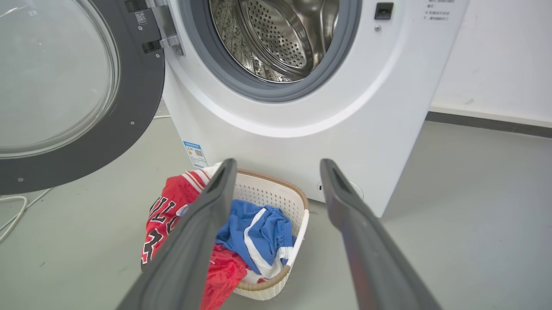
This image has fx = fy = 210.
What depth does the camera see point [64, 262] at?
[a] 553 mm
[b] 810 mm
a
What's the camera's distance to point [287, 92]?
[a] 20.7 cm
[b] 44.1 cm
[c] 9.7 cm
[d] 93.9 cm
b
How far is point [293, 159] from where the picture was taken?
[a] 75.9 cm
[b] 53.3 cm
b
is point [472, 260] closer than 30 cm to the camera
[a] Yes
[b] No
b
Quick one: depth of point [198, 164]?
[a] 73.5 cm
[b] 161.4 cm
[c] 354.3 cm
a
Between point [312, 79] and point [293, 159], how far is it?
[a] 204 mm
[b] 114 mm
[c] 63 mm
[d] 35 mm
a
